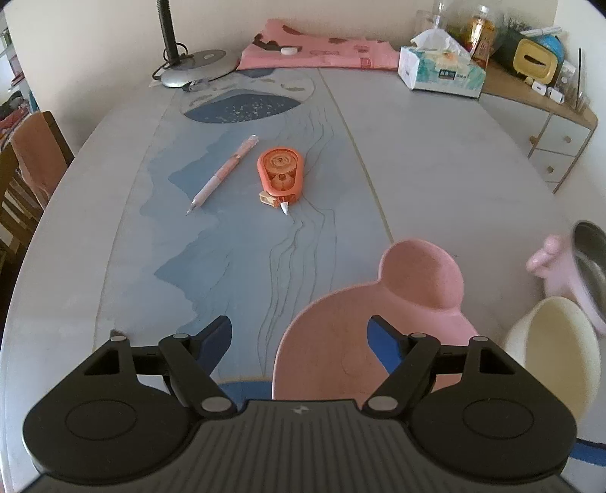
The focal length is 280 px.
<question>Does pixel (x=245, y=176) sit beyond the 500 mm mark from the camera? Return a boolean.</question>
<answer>false</answer>
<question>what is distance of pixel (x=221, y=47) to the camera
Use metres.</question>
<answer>0.610</answer>
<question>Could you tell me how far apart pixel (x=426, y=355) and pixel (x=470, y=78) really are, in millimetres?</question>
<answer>559</answer>
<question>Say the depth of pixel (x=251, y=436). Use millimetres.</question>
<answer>49</answer>
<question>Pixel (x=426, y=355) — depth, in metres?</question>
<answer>0.081</answer>
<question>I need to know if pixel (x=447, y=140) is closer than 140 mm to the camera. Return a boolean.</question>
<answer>false</answer>
